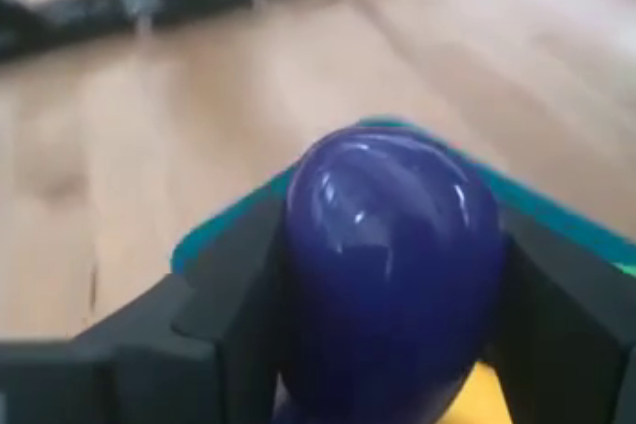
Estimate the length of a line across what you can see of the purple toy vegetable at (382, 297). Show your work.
Physical size ≈ 2.9 cm
Endpoints: (290, 292), (493, 305)
Apparent size = √((493 − 290)² + (305 − 292)²) = 203 px
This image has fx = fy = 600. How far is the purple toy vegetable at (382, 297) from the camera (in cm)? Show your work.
Depth = focal length × physical size ÷ apparent size = 600 × 2.9 ÷ 203 = 8.6 cm
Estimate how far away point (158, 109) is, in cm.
45.0
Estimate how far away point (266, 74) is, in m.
0.473
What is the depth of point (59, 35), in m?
0.540
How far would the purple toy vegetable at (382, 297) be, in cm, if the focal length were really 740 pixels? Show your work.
Depth = focal length × physical size ÷ apparent size = 740 × 2.9 ÷ 203 = 10.6 cm
